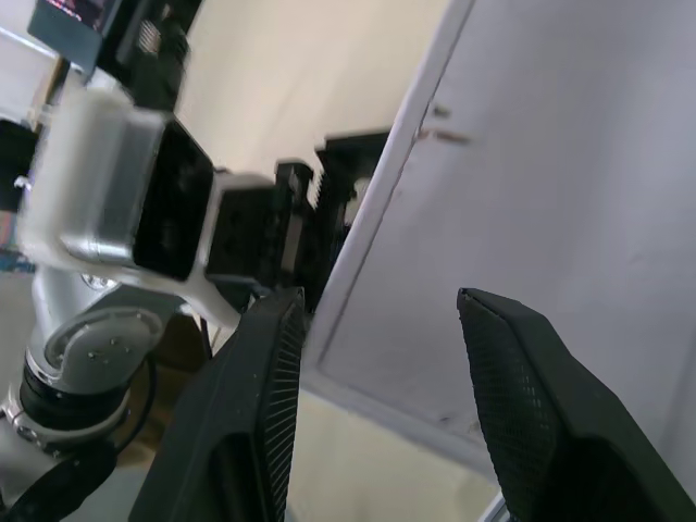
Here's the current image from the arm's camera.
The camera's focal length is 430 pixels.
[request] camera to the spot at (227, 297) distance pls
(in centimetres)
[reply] 15.4cm
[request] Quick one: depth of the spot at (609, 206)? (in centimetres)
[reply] 11.8cm
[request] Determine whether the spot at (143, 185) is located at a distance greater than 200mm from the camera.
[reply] No
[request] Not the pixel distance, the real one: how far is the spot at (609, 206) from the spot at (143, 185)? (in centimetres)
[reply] 12.5cm
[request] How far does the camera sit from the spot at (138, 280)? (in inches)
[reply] 4.7in
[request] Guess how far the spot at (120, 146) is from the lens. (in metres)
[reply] 0.106m
